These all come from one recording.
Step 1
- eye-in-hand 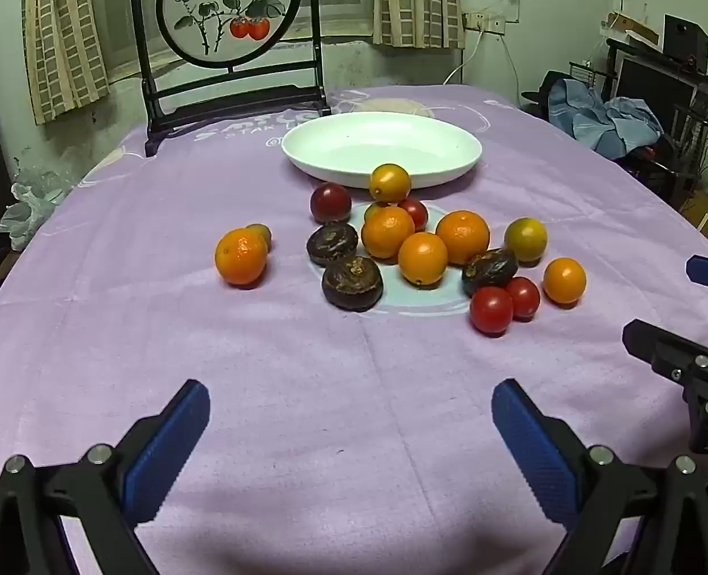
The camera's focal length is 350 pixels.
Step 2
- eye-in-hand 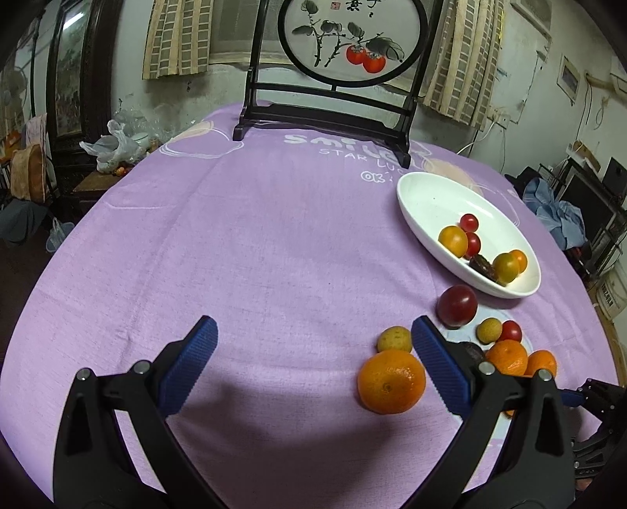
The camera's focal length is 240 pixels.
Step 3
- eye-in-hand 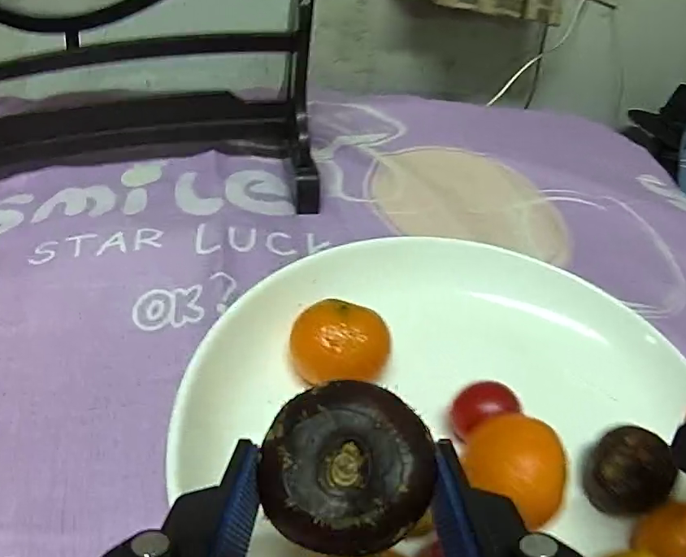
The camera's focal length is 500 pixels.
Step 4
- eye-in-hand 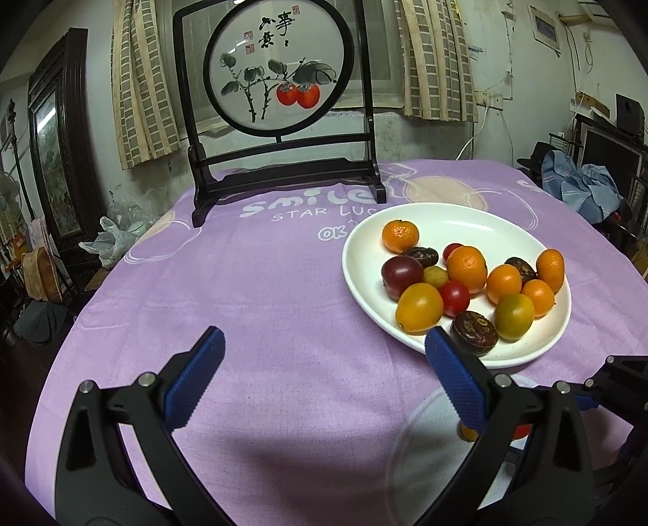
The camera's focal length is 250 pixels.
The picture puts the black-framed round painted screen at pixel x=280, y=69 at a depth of 336 millimeters.
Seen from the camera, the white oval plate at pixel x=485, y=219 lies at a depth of 294 millimeters.
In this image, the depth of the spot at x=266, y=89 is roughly 364 millimeters.
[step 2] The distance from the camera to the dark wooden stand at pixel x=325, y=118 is 459 millimeters.
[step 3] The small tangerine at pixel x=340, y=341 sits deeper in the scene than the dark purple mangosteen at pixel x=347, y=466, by 97 millimeters.
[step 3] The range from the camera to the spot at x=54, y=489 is 164 millimeters.
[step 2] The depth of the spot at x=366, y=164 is 394 millimeters.
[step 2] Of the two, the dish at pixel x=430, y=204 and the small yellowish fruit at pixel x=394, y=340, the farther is the dish.
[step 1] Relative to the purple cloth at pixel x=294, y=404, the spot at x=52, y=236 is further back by 136 millimeters.
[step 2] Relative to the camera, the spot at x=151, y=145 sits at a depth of 887 millimeters.
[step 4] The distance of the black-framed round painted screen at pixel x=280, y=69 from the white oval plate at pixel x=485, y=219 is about 408 millimeters.
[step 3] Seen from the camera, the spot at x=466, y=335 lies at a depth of 255 millimeters.
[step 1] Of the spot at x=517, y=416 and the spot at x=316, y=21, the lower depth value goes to the spot at x=517, y=416.
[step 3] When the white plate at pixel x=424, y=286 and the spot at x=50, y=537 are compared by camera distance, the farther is the white plate at pixel x=424, y=286.
